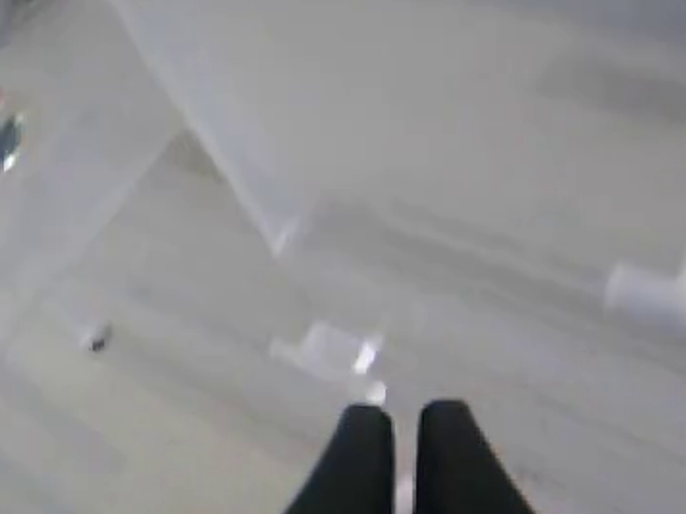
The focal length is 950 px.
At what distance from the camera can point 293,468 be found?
1.040 feet

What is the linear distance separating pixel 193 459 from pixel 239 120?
20.5 centimetres

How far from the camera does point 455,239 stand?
0.145 metres

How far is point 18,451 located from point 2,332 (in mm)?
60

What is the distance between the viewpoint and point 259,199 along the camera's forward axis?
16.8cm

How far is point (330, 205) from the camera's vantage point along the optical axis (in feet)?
0.525

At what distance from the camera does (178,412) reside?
348 mm

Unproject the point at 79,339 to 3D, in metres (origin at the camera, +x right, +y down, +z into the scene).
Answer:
(-0.103, 0.032, 0.386)

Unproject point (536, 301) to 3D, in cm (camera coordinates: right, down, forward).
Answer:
(2.9, 0.7, 14.3)

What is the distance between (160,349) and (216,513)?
73mm

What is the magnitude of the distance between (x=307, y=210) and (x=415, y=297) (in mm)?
24

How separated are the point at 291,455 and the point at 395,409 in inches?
5.23

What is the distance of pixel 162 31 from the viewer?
0.146 metres

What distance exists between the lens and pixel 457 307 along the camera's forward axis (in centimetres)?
15.4

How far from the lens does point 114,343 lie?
14.90 inches

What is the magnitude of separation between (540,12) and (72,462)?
309mm

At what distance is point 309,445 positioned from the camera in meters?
0.319

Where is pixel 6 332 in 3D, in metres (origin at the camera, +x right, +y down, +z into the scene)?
(-0.137, 0.030, 0.403)

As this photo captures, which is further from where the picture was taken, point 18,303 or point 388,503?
point 18,303
